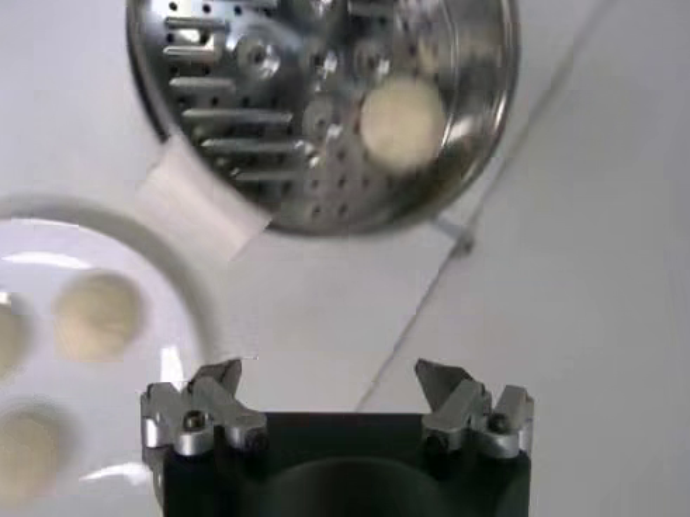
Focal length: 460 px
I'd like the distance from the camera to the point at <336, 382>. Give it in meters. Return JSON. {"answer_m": 0.554}
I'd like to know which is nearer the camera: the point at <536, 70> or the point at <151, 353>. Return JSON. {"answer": "point at <151, 353>"}
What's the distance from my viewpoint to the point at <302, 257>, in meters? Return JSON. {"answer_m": 0.532}
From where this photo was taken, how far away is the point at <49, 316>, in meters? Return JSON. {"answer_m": 0.424}
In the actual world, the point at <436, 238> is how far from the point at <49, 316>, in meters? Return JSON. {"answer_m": 0.449}
